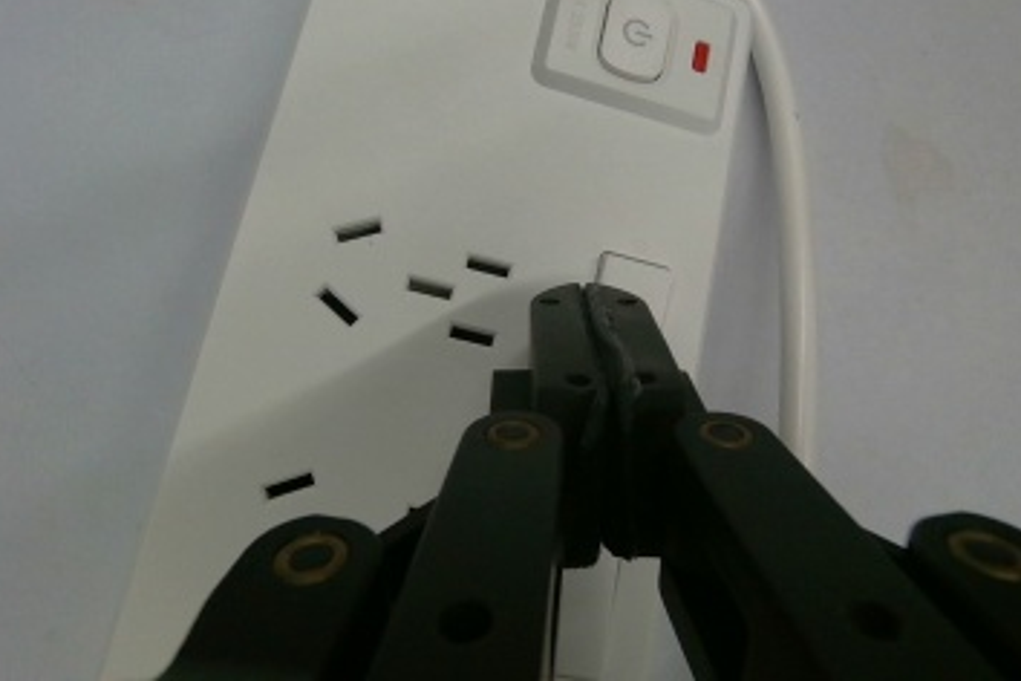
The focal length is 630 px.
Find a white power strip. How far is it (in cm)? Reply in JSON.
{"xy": [491, 168], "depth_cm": 11.6}
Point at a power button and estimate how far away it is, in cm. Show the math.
Position in the image: (638, 18)
Edge pixels: (603, 30), (668, 43)
Apparent span = sqrt((668 - 603)**2 + (43 - 30)**2) = 66 px
True span ~ 1.3 cm
Distance from the camera = focal length * true span / apparent span = 630 * 1.3 / 66 = 12.4 cm
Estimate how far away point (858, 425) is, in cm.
14.9
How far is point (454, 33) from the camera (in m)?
0.12
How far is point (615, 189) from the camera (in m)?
0.12
